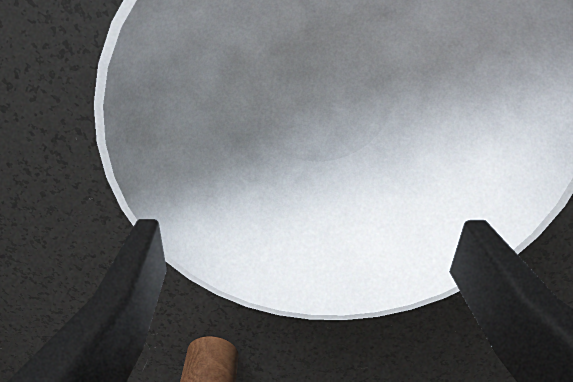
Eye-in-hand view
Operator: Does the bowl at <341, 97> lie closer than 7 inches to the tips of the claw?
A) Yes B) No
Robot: A
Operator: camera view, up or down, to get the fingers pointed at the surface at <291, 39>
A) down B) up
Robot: B
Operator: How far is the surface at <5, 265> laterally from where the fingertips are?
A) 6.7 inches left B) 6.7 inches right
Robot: A
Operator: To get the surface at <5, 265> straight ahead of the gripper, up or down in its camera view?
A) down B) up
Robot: A
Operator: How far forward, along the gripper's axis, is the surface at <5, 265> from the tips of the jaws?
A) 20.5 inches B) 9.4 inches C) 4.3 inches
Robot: C
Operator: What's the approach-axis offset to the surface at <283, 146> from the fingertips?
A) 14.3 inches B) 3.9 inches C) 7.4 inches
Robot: B
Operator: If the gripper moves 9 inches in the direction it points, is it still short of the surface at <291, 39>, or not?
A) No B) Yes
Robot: A
